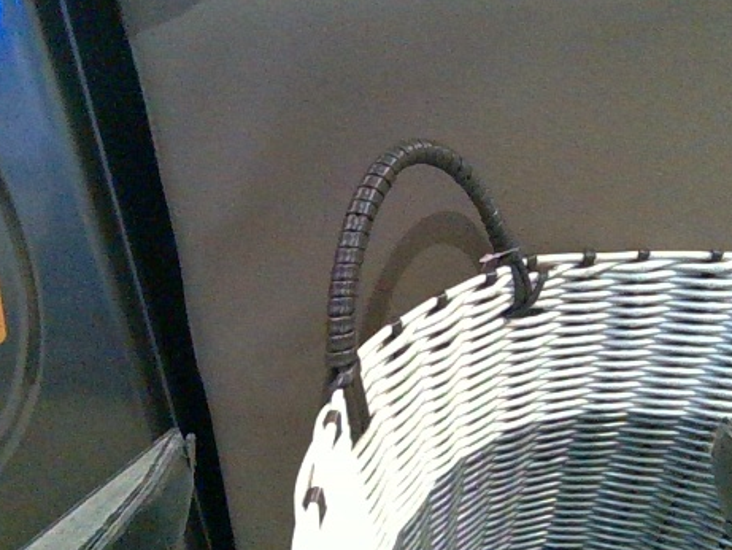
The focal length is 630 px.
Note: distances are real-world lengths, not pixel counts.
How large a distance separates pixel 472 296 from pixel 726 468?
0.235 m

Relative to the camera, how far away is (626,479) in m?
0.431

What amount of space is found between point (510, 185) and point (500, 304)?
0.219ft

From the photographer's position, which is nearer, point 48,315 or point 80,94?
point 80,94

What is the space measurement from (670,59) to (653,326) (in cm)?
15.3

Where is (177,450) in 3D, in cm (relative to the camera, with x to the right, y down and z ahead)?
(-2.8, 2.6, 9.2)

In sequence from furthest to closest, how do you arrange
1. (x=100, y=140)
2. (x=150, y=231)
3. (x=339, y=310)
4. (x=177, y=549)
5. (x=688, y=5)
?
(x=150, y=231) → (x=100, y=140) → (x=688, y=5) → (x=339, y=310) → (x=177, y=549)

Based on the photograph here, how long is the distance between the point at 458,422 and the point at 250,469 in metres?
0.181

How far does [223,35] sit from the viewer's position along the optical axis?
31.8 centimetres

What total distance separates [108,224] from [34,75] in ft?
0.278

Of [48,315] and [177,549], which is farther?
[48,315]

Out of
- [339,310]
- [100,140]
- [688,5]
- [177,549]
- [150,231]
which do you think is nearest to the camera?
[177,549]

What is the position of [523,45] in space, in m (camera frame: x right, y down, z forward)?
(0.079, -0.114, 0.316)

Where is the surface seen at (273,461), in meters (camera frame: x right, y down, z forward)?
(-0.066, 0.135, 0.453)

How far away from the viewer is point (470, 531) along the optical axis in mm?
412

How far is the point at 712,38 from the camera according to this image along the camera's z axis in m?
0.313

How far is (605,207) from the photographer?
35.6cm

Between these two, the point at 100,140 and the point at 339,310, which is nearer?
the point at 339,310

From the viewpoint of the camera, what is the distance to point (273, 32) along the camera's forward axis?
317 millimetres

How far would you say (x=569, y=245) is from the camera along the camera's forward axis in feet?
1.207

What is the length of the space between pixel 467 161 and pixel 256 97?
0.381 feet

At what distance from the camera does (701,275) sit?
364 millimetres

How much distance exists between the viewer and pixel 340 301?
0.244 m
